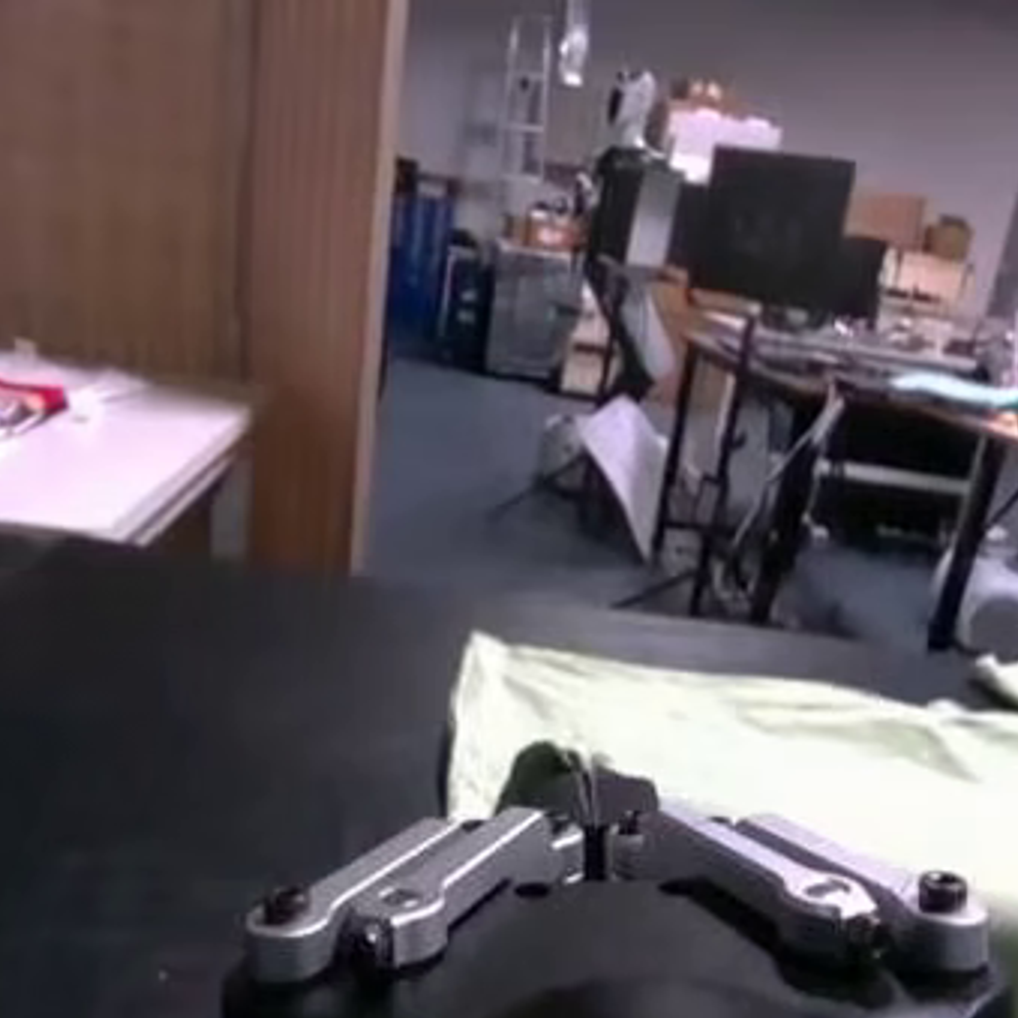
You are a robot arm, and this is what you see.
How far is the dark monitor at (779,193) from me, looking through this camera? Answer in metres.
2.15
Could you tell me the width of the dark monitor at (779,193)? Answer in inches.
12
